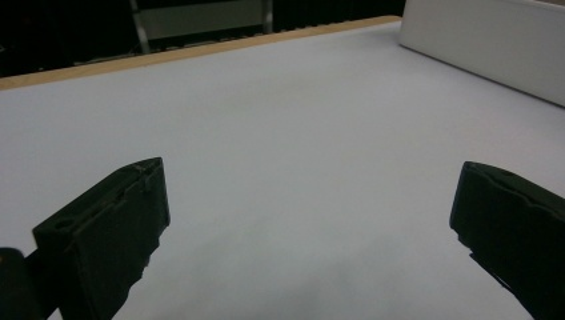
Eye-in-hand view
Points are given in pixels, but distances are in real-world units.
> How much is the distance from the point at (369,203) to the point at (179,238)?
approximately 13.2 centimetres
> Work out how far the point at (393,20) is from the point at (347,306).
approximately 60.6 centimetres
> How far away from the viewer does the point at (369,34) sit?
approximately 51.6 centimetres
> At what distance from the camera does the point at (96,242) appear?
approximately 6.0 centimetres
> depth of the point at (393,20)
approximately 59.4 centimetres
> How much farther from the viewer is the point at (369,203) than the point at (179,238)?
approximately 2.8 centimetres
